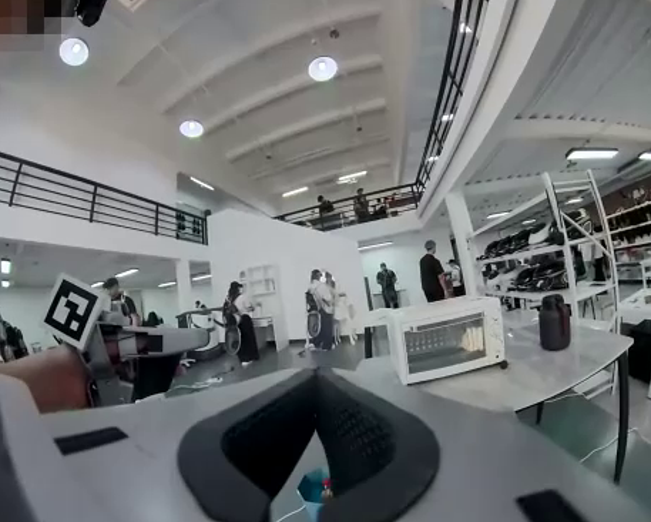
The scene depth at point (x=277, y=84) is 4.57 meters.
Of point (x=332, y=126) and point (x=470, y=395), the one sitting further away is point (x=332, y=126).
The distance from the camera to point (x=338, y=204) comes out to 6.92 meters.
The scene depth at point (x=234, y=357) is 4.06 meters.
Point (x=500, y=364) sits 0.64 meters from the camera.
As the crow flies, point (x=234, y=357) to point (x=332, y=126) is 7.03 meters.
